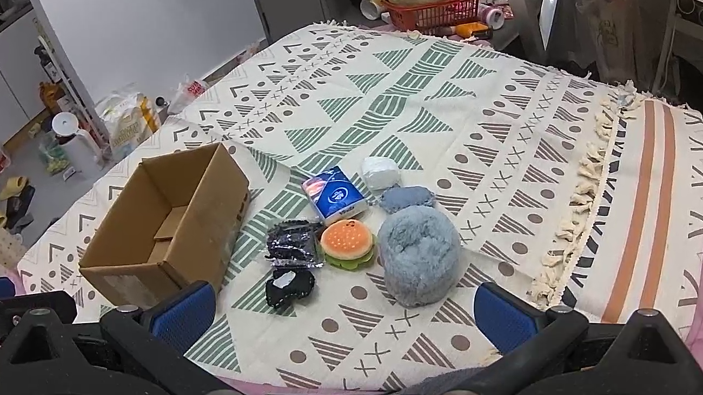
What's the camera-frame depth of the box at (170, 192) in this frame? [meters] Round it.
0.56 m
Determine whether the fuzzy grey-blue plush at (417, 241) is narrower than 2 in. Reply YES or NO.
NO
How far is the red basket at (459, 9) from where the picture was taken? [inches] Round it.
30 in
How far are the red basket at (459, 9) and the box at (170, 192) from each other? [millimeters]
658 mm
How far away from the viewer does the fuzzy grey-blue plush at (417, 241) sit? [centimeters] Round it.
37 cm
